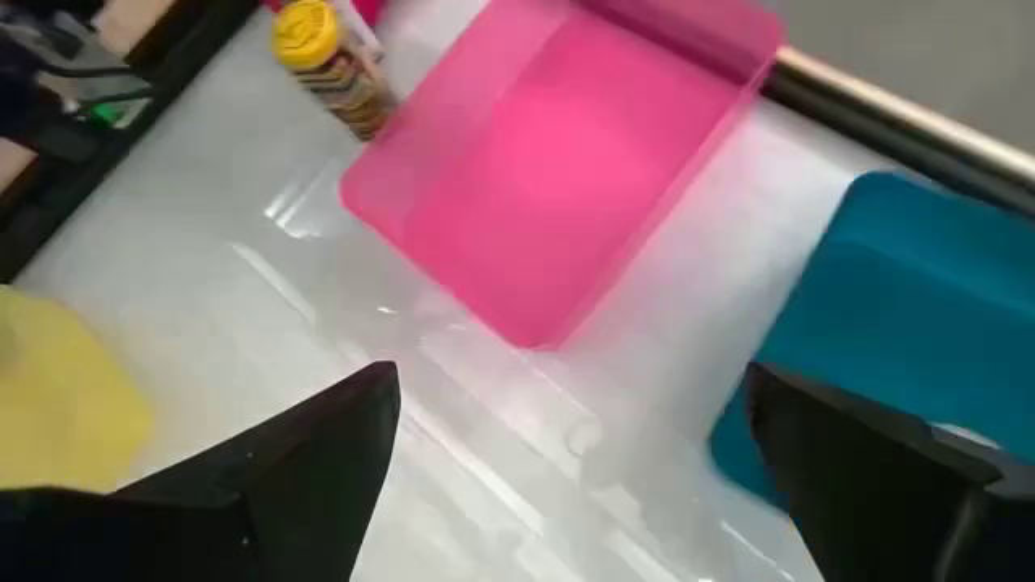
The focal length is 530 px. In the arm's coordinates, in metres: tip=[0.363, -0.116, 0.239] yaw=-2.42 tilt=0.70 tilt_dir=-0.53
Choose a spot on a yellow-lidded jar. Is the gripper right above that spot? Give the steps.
Yellow-lidded jar: at (311, 37)
Going straight down, the gripper lands at: (639, 431)
Offset right in the picture ~ -0.189 m
Offset up in the picture ~ 0.245 m
Picture right, in the arm's axes = (cos(yaw), sin(yaw)) = (cos(-2.42), sin(-2.42)) = (-0.751, -0.661)
Picture up, in the arm's axes = (-sin(yaw), cos(yaw)) = (0.661, -0.751)
Move = offset right * picture right + offset up * picture up = -0.189 * (-0.751, -0.661) + 0.245 * (0.661, -0.751) = (0.304, -0.059) m
New position = tip + move = (0.363, -0.116) + (0.304, -0.059) = (0.667, -0.175) m
Distance to move = sqrt(0.304**2 + (-0.059)**2) = 0.310 m
Lined up (within 0.02 m)? 0.310 >= 0.02, so no
